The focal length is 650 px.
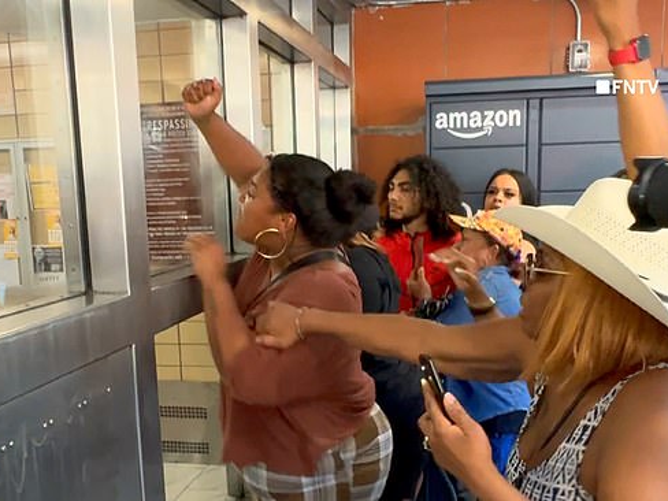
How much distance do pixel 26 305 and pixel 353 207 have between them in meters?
0.82

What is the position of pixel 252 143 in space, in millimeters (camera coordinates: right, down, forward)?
(-273, -360, 2172)

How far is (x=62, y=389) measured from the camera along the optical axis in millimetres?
1165

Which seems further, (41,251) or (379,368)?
(379,368)

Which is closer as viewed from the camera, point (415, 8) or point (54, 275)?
point (54, 275)

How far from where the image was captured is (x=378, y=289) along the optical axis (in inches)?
81.6

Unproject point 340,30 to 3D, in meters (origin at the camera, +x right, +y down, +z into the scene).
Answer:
(0.04, -1.60, 4.74)

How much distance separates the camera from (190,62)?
2.24 meters

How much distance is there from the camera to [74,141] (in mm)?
1374

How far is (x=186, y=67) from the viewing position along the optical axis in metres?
2.23

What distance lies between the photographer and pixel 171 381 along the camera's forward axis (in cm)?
315

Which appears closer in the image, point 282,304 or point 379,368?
point 282,304

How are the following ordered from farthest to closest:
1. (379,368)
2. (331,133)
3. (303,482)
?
(331,133) > (379,368) > (303,482)

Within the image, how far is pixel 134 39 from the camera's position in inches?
56.2

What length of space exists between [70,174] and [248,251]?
99 cm

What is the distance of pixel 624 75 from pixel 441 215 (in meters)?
1.67

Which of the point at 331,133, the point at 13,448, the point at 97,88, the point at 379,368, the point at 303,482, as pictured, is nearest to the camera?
the point at 13,448

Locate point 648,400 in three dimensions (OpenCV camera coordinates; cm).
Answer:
(42, 20, 88)

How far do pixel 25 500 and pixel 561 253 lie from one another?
966 millimetres

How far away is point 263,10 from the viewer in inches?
92.1

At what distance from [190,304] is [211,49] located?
3.14 feet

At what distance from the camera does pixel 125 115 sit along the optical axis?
1.38 m

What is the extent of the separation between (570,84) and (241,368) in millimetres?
3358
